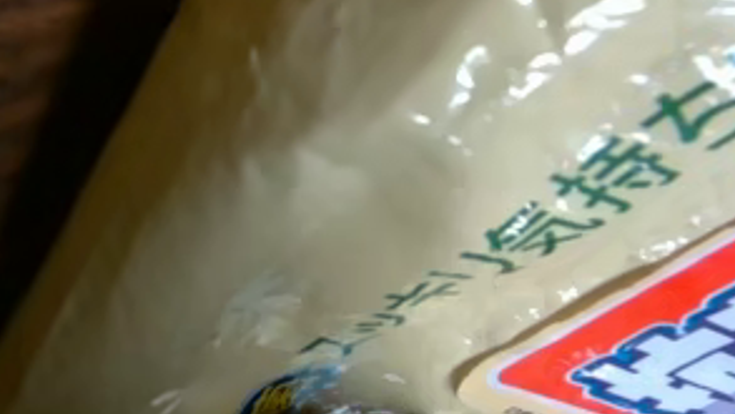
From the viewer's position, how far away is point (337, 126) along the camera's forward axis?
2.07 inches

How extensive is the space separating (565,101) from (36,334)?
0.041m

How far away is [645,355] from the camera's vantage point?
85 millimetres

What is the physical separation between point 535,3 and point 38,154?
0.112 ft

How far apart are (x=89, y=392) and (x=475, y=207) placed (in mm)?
32

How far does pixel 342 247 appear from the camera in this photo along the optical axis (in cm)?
6.1

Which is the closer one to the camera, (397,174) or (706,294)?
(397,174)

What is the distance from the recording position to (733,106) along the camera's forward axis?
0.191 ft

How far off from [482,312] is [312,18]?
0.110 ft

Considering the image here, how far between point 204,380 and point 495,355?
0.092 feet

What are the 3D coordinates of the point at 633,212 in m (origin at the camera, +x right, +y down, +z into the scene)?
(0.021, 0.000, 0.066)

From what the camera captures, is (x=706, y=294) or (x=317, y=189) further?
(x=706, y=294)

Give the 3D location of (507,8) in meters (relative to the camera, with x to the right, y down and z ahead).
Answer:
(0.008, -0.012, 0.049)

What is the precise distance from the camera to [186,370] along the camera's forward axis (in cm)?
6.6

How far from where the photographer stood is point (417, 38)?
50mm

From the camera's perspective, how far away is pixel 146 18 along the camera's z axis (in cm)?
5.4

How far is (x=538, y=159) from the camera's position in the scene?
0.191ft

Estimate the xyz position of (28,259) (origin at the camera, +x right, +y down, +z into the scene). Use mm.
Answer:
(-25, 4, 60)

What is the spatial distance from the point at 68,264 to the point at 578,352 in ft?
0.163

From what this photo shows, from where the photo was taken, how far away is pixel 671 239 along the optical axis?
0.232 feet
